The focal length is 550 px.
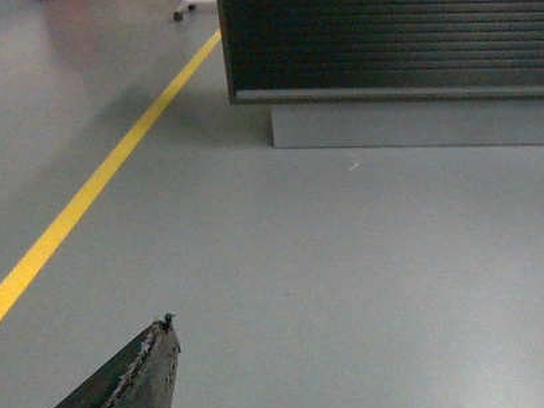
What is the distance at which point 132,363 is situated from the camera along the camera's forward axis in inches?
3.48

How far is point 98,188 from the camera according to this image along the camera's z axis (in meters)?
1.373

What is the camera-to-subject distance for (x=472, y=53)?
1186 millimetres

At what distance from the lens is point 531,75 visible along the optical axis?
1.197m

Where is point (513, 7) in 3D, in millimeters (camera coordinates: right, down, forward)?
(531, -435, 1129)

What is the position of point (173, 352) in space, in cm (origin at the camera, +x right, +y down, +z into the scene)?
(-1.8, 2.8, 10.6)

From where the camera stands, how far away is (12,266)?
1.124 m

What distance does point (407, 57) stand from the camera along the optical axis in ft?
3.966

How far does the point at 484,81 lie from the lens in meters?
1.215

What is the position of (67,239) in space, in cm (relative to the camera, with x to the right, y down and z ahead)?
(-41.9, 7.4, 118.8)

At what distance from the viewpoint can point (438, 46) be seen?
3.898 ft

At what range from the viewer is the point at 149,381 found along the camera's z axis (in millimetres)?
91
